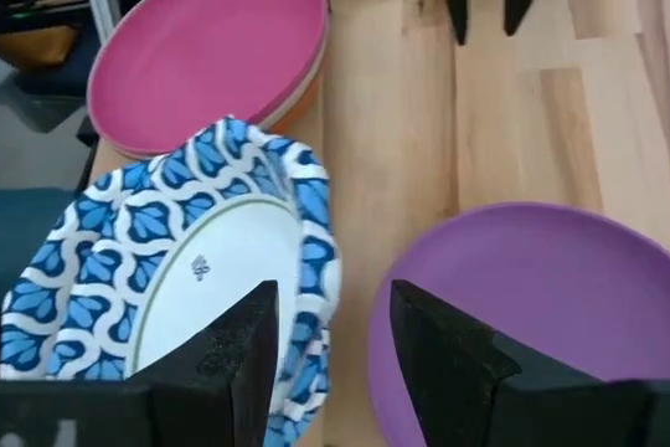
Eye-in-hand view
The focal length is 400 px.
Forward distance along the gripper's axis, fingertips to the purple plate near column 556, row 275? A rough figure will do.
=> 13 cm
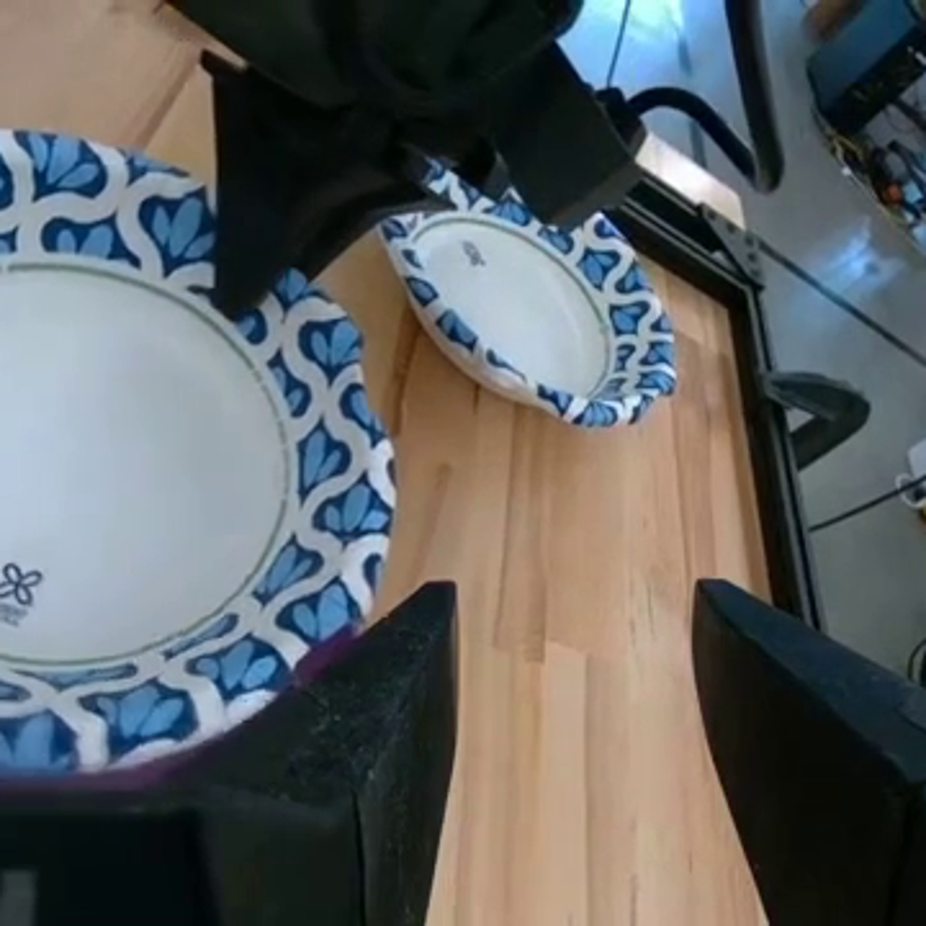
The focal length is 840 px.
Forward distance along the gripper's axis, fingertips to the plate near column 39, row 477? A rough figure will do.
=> 14 cm
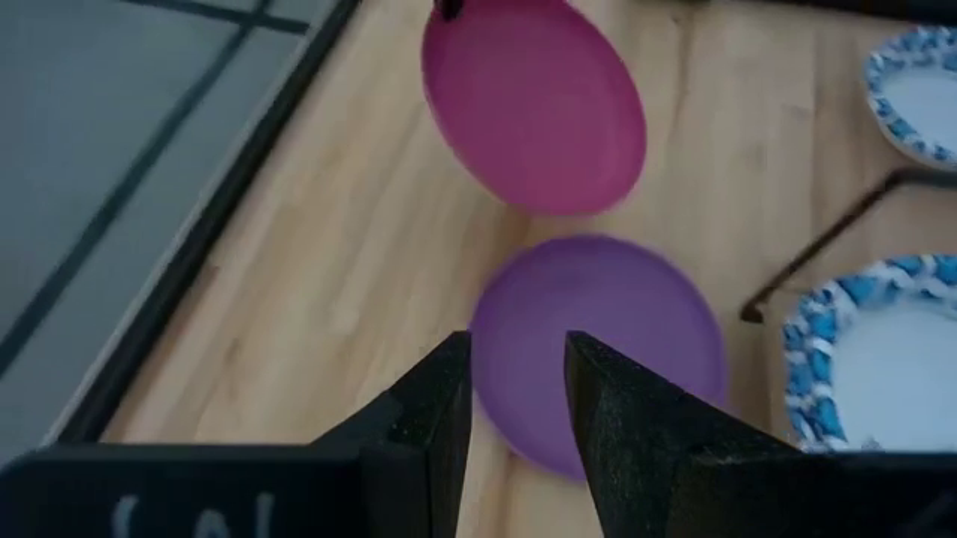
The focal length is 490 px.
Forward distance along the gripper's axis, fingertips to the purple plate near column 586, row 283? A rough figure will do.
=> 29 cm
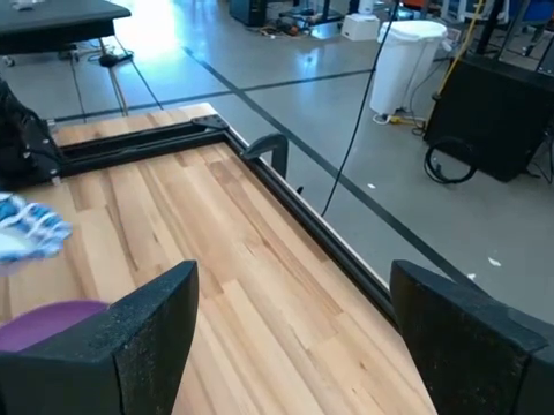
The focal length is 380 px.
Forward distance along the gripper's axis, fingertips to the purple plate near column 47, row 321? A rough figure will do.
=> 25 cm
